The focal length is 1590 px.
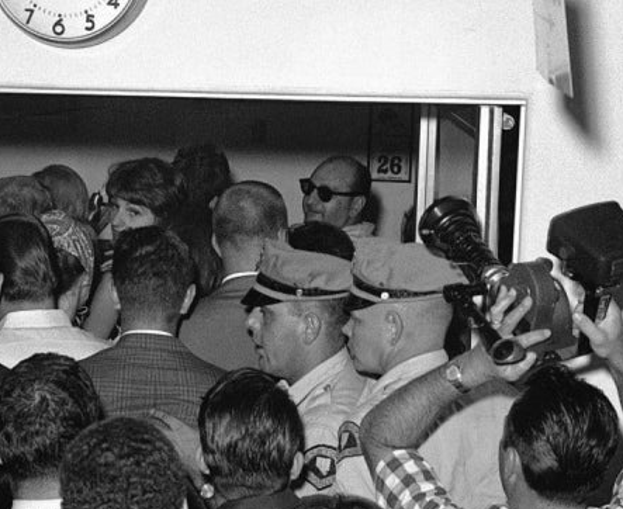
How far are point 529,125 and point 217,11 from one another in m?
0.88

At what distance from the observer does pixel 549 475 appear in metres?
2.97

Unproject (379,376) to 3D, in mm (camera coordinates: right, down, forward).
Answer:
(179, 323, 4251)

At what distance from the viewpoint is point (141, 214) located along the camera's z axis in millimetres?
5908

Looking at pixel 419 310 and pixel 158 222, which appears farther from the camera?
pixel 158 222

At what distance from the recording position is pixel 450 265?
4147 mm

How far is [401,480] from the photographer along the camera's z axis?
3135mm

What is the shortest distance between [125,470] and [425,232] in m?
1.55

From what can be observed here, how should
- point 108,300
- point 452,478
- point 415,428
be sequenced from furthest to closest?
1. point 108,300
2. point 452,478
3. point 415,428

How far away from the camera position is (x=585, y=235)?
383cm

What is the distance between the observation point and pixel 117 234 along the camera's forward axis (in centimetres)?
575

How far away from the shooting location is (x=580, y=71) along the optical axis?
4.27m

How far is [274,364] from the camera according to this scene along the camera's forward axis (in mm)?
4545

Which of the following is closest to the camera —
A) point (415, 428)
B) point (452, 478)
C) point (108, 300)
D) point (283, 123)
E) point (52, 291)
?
point (415, 428)

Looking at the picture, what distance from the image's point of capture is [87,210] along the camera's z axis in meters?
6.71

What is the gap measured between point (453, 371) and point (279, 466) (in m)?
0.41

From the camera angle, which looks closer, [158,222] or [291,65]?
[291,65]

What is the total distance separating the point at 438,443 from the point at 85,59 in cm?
139

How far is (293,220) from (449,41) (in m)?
4.59

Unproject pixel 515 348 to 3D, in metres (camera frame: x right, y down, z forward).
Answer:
(0.42, 0.19, 3.34)

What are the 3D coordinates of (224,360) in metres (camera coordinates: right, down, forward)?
(-0.28, 0.34, 5.14)

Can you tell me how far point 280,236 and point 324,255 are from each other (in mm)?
890

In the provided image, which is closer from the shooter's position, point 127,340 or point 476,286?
point 476,286
